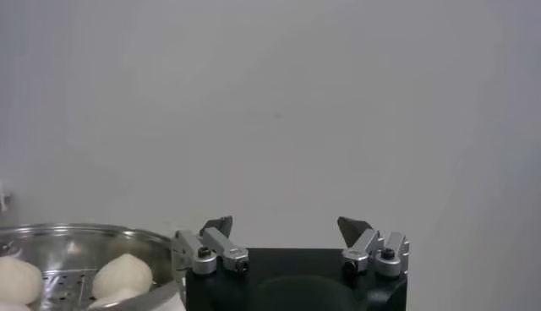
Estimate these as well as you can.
Along the camera's viewing axis, the surface at (314, 148) is 49.0 cm out.
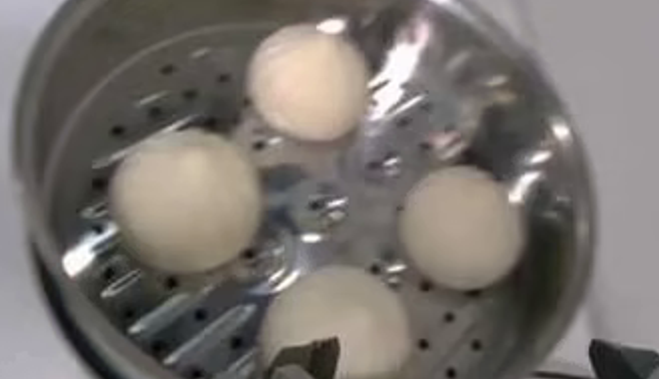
Along the camera's viewing axis, the surface at (455, 211) is 36.5 cm out.
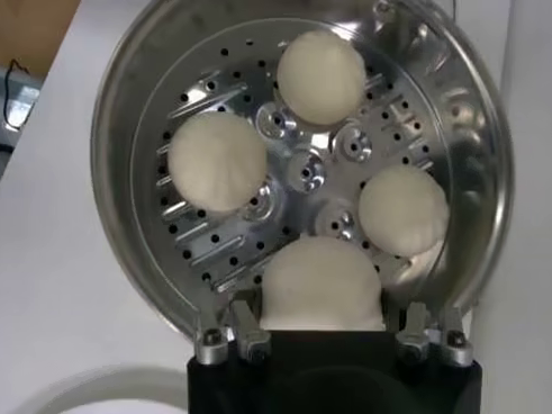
Along the camera's viewing axis, the surface at (69, 254) is 42.6 cm out.
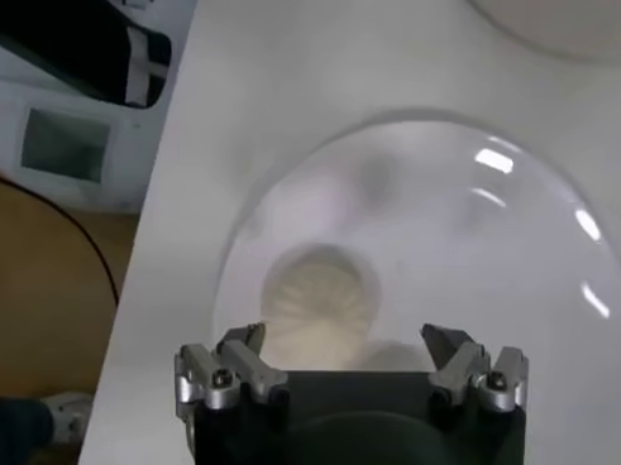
Along the camera's viewing axis, the surface at (396, 408) is 14.5 cm out.
